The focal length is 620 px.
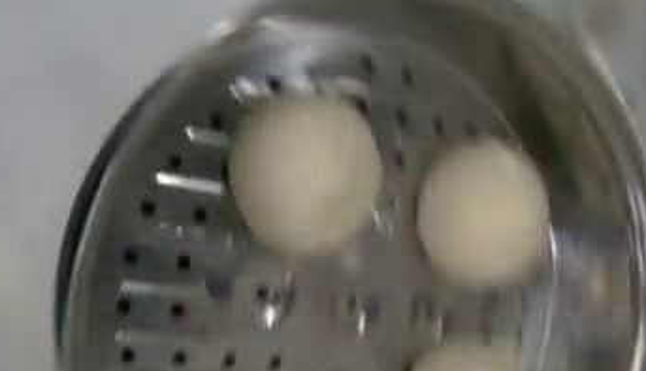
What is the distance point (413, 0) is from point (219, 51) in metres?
0.090

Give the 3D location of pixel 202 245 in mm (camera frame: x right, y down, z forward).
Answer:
(-57, 29, 293)

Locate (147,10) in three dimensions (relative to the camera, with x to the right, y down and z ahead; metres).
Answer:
(-0.119, -0.117, 0.432)

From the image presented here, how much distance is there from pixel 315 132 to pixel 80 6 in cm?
22.9

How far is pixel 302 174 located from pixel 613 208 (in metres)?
0.181

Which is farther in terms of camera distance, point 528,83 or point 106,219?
point 528,83

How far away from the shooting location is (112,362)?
10.85 inches

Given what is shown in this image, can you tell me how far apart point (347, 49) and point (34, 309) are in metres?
0.260

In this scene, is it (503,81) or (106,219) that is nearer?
(106,219)

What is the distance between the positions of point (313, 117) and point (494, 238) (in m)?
0.115

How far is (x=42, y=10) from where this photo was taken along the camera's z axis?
1.329 ft

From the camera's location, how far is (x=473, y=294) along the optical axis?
353mm

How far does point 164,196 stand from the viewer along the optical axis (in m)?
0.286

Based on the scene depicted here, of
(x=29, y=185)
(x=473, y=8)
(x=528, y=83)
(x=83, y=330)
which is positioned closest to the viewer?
(x=83, y=330)

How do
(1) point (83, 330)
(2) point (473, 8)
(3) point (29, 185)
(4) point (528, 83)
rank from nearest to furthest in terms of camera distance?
(1) point (83, 330) → (2) point (473, 8) → (4) point (528, 83) → (3) point (29, 185)

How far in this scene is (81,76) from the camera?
16.26 inches

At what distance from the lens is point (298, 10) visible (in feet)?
0.937

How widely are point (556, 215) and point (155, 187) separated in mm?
231

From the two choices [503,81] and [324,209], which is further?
[503,81]

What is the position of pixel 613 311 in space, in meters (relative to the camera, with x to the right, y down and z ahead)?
(0.161, 0.070, 0.340)

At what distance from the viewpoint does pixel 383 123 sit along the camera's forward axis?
33.6cm

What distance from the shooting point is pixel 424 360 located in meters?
0.330

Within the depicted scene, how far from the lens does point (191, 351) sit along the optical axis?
0.290 meters
